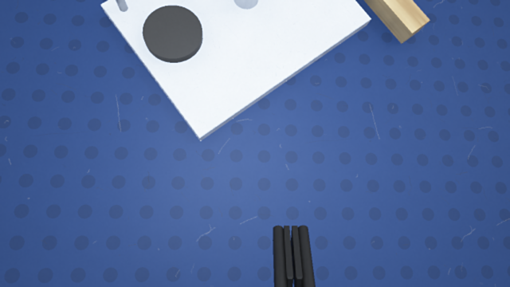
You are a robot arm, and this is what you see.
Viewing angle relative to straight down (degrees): 14 deg
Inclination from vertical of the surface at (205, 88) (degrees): 90 deg
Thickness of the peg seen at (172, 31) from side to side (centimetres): 3.8 cm
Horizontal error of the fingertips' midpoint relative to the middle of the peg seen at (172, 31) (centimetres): 14.0 cm
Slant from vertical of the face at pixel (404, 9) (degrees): 90 deg
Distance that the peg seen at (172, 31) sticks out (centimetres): 0.6 cm
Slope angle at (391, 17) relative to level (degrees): 89 deg
